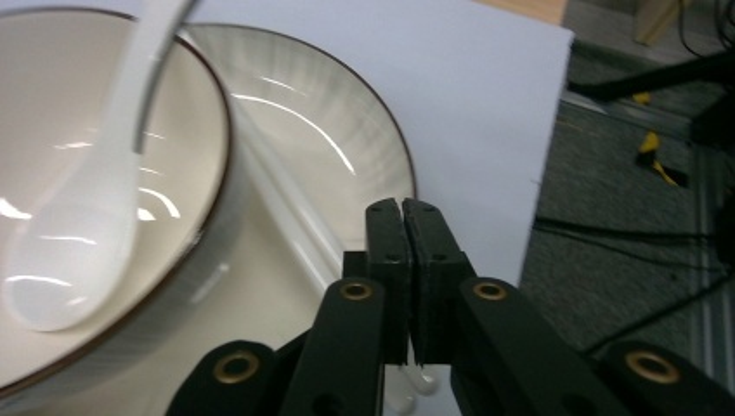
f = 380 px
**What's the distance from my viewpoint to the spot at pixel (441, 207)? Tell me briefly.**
172 millimetres from the camera.

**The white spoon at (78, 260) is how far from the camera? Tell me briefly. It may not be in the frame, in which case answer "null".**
123 millimetres from the camera.

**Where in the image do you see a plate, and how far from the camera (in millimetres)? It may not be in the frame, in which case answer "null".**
(347, 148), 169 millimetres

